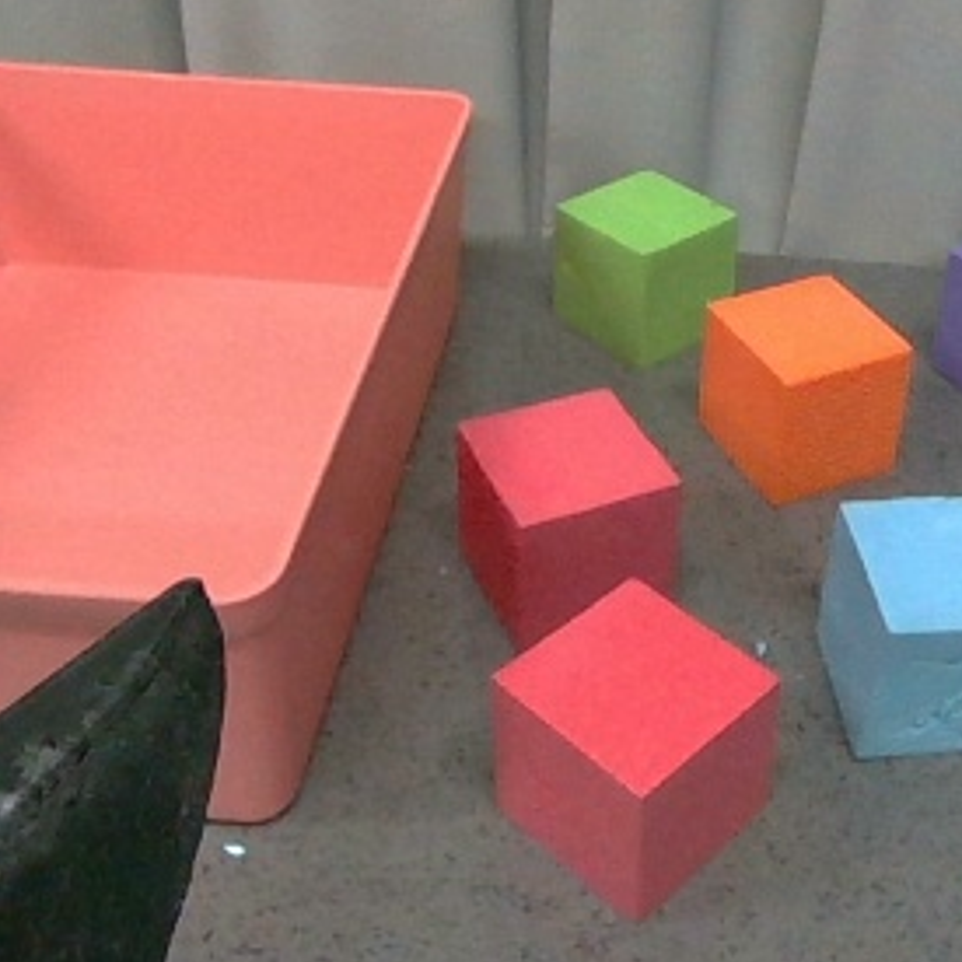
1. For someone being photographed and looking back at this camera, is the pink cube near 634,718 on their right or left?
left
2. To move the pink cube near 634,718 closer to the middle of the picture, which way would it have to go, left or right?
left
